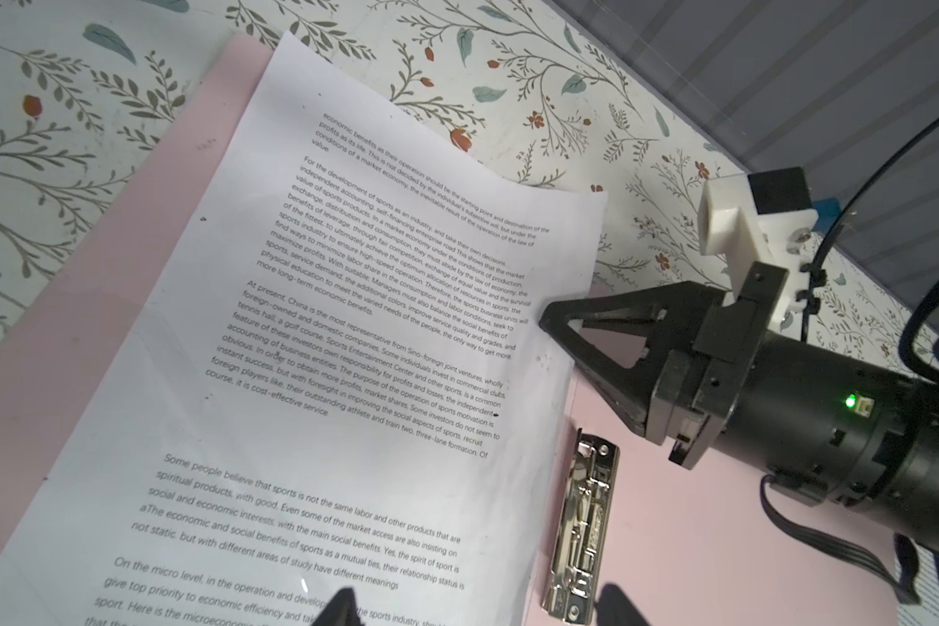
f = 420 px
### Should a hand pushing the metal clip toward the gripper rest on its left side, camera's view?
no

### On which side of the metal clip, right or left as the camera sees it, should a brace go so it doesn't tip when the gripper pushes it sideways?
right

